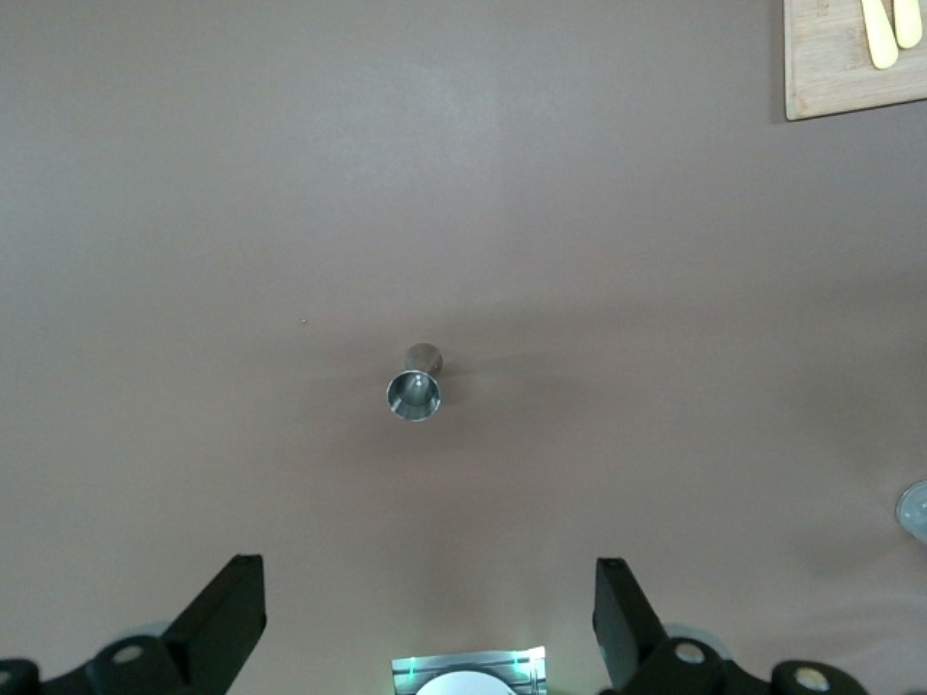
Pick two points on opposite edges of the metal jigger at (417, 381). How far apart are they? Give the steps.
Actual size ≈ 4.2 cm
Edge pixels: (392, 381), (437, 382)
Size in the image = √((437 − 392)² + (382 − 381)²) = 45 px
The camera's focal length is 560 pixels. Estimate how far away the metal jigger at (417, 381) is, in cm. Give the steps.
Depth = focal length × actual size / size in the image = 560 × 4.2 / 45 = 52.3 cm
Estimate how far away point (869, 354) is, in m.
0.614
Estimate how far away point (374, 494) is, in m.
0.654
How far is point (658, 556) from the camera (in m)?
0.681
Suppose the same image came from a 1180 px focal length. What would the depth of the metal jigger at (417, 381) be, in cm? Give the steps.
Depth = focal length × actual size / size in the image = 1180 × 4.2 / 45 = 110.1 cm
